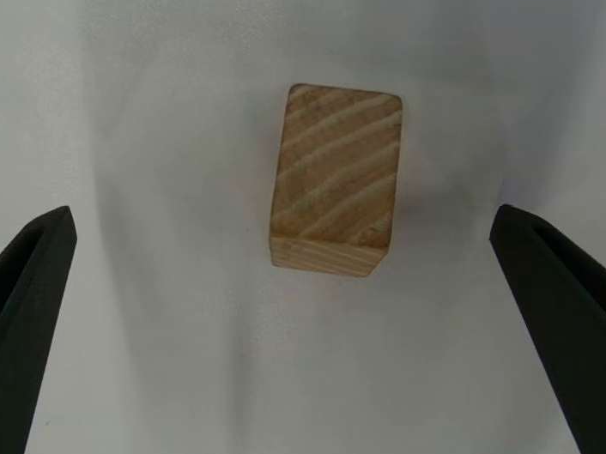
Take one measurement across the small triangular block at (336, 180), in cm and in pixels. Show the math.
Real span: about 2.5 cm
Edges: (276, 173), (396, 188)
Span in the image = sqrt((396 - 276)^2 + (188 - 173)^2) = 121 px
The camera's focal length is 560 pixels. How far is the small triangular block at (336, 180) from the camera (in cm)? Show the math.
Depth = focal length * real span / span in the image = 560 * 2.5 / 121 = 11.6 cm
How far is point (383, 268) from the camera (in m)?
0.143
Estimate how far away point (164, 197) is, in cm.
14.3
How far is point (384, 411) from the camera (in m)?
0.170
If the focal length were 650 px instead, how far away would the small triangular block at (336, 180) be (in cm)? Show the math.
Depth = focal length * real span / span in the image = 650 * 2.5 / 121 = 13.4 cm
